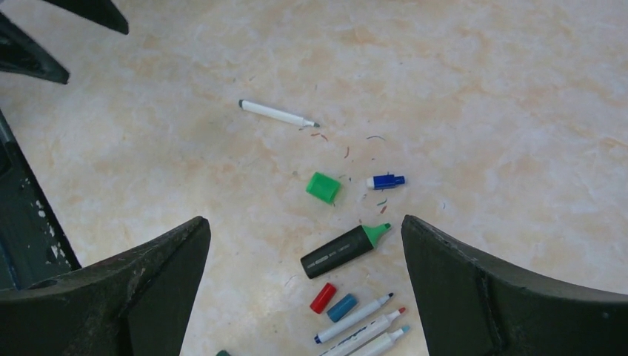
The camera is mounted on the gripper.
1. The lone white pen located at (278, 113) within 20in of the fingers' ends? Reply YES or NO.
YES
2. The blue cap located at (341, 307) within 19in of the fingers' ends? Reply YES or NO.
YES
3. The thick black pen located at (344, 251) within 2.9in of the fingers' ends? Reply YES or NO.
NO
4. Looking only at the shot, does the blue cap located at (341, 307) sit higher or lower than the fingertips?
lower
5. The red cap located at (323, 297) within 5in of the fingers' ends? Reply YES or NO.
NO
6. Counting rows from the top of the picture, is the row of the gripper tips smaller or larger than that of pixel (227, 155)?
larger
